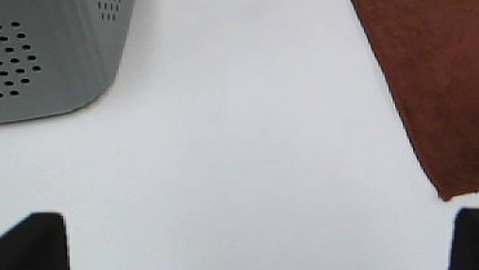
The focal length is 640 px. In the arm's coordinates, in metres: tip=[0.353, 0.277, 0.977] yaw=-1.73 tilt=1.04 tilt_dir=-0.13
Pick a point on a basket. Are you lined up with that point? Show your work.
Basket: pixel (3, 26)
Spot straight below the gripper: below the picture
Error right in the picture ≈ -0.152 m
Error up in the picture ≈ 0.213 m
Picture right, in the arm's axes = (cos(yaw), sin(yaw)) = (cos(-1.73), sin(-1.73)) = (-0.159, -0.987)
Picture up, in the arm's axes = (-sin(yaw), cos(yaw)) = (0.987, -0.159)
Move = error right × picture right + error up × picture up = -0.152 × (-0.159, -0.987) + 0.213 × (0.987, -0.159) = (0.234, 0.116) m
Goal = tip + move = (0.353, 0.277) + (0.234, 0.116) = (0.587, 0.393) m
Length of the move = √(0.234² + 0.116²) = 0.261 m
Lined up (within 0.02 m)? 0.261 ≥ 0.02, so no
